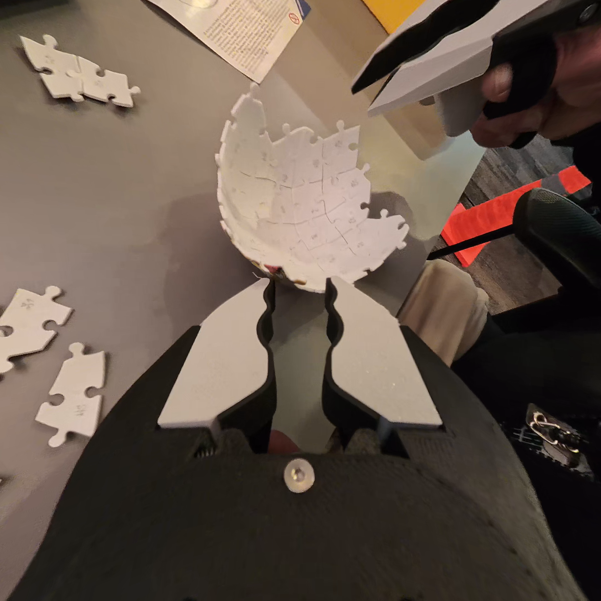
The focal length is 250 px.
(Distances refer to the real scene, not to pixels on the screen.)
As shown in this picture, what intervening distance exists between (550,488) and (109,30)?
1.322ft

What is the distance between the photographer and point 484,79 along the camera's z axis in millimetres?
143

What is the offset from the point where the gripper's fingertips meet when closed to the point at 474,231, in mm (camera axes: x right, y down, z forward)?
(893, -345, 1151)

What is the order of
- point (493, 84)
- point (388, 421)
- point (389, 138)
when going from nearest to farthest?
point (388, 421) < point (493, 84) < point (389, 138)

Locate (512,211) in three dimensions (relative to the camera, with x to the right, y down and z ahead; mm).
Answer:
(985, -415, 1170)

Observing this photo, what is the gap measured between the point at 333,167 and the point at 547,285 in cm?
232.1

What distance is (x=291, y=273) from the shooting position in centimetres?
15.3

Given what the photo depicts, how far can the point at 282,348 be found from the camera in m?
0.17

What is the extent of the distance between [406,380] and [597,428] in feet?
0.52

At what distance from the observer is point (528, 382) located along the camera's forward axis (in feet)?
0.59

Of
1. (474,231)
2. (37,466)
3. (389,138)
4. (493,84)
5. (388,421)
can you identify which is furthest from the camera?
(474,231)

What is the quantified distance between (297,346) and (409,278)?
0.13 meters

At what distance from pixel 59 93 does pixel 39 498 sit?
0.718ft

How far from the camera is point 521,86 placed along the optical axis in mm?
143

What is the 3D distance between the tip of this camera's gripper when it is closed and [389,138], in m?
0.23

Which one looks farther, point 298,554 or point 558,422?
point 558,422

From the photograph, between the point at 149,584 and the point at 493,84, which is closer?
the point at 149,584

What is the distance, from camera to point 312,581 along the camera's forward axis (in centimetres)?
3.7

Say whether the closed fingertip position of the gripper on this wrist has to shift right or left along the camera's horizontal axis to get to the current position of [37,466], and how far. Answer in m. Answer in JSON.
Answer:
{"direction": "left", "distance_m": 0.121}

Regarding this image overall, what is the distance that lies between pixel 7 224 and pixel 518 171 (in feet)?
9.20

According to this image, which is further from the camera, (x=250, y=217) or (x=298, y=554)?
(x=250, y=217)

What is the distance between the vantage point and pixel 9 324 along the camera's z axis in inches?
4.76

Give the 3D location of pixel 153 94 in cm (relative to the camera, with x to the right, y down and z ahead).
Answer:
(-10.5, -14.7, 18.0)

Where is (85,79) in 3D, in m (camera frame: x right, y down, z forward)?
(-0.137, -0.142, 0.162)

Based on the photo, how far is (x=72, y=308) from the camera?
0.440ft

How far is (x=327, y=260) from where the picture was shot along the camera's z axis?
17.3cm

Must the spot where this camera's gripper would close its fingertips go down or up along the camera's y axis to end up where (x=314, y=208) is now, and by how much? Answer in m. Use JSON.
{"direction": "up", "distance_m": 0.055}
